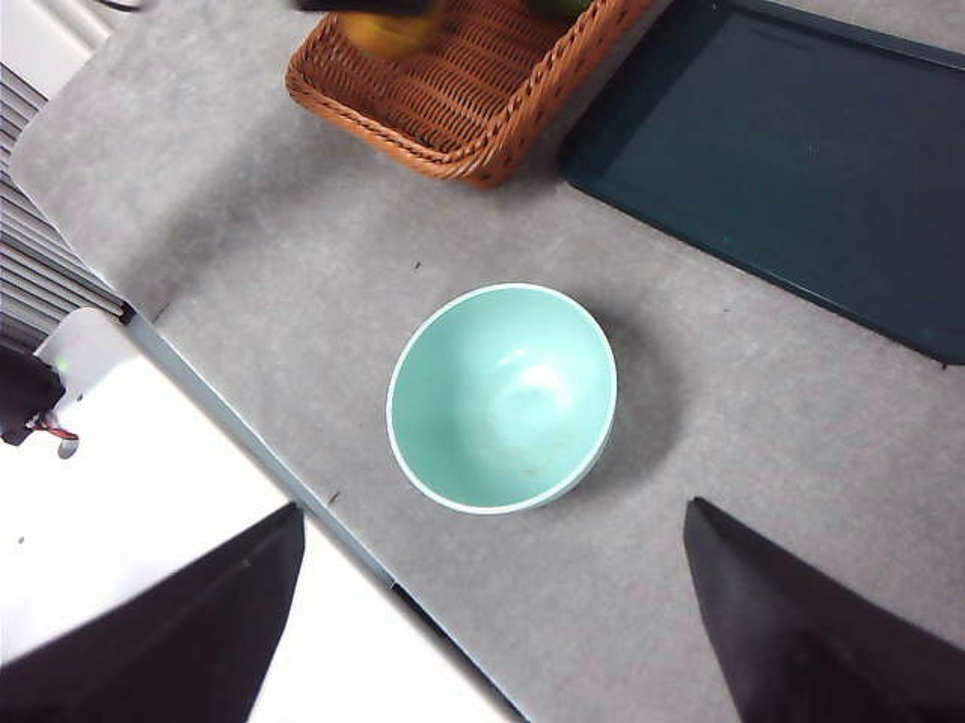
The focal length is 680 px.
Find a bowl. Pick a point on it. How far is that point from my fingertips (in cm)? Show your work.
Where the fingertips would meet: pixel (500, 522), depth ≈ 12.3 cm
Bowl: pixel (501, 405), depth ≈ 38.5 cm
Forward = object depth - fingertip depth = 38.5 - 12.3 = 26.2 cm
Right of the fingertips ≈ 0.3 cm
Down from the fingertips ≈ -0.3 cm
Straight-line distance = √(forward² + right² + down²) = √(26.2² + 0.3² + (-0.3)²) = 26.2 cm
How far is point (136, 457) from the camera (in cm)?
46.4
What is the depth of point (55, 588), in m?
0.45
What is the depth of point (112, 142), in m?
0.62
